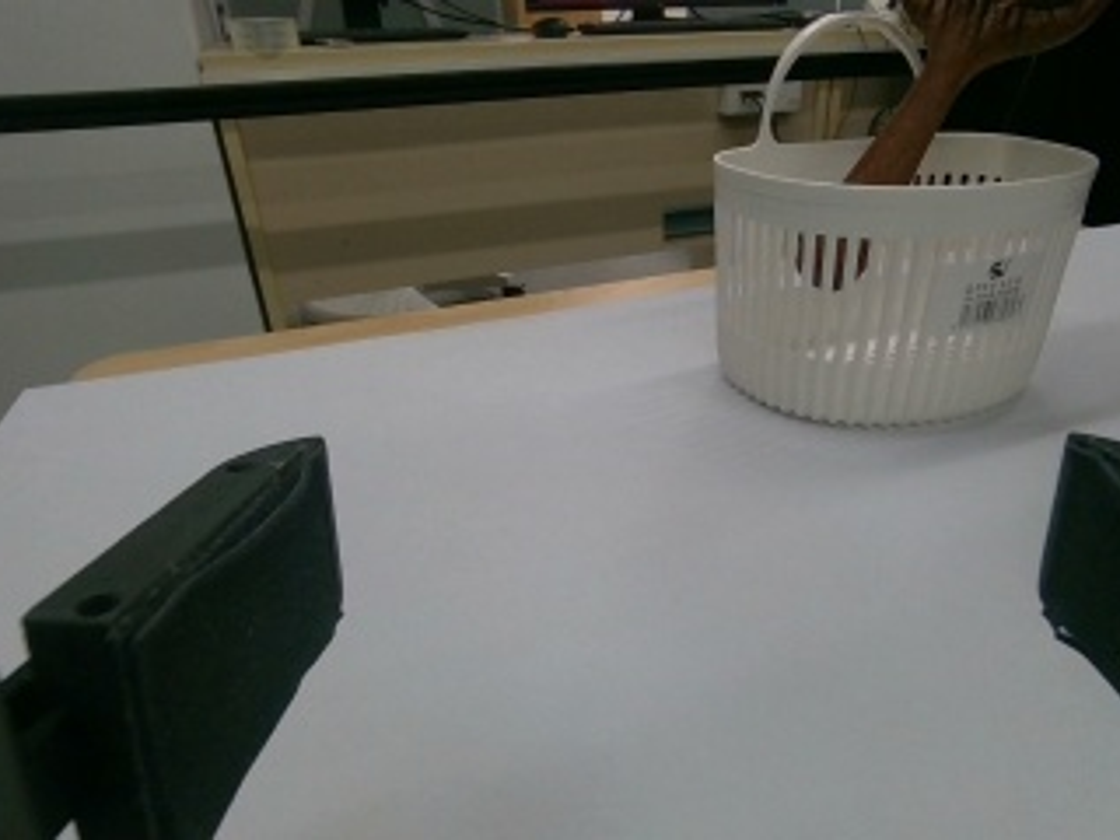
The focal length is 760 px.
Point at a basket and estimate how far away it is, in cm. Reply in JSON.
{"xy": [894, 288], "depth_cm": 29.0}
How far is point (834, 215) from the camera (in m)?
0.283
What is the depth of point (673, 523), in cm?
26.6
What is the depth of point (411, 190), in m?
1.388
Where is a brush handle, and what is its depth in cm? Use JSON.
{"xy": [918, 120], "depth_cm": 33.5}
